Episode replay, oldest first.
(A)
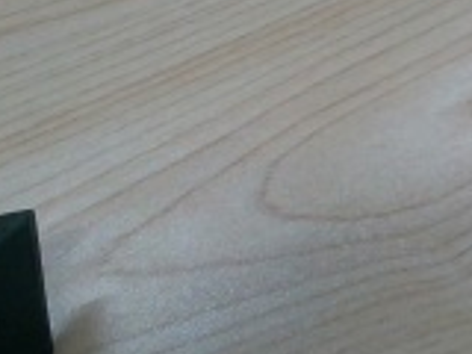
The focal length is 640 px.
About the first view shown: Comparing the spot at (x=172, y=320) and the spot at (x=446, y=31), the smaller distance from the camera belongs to the spot at (x=172, y=320).
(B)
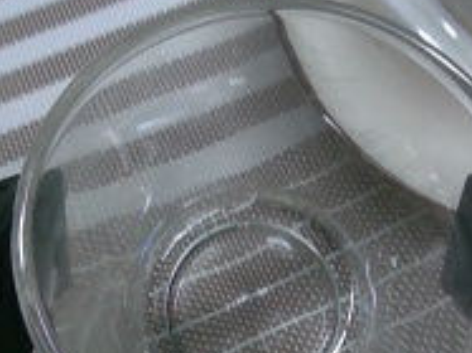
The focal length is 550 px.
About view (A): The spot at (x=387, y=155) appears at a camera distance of 0.11m.
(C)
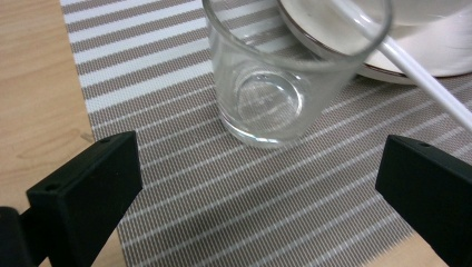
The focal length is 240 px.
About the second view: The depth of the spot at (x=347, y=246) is 0.15m.
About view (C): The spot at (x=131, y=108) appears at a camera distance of 0.16m.
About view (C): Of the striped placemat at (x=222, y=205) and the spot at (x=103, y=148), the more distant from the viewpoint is the striped placemat at (x=222, y=205).
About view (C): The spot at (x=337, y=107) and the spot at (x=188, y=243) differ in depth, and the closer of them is the spot at (x=188, y=243).
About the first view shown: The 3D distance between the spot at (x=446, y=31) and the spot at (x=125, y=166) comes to 0.07m.
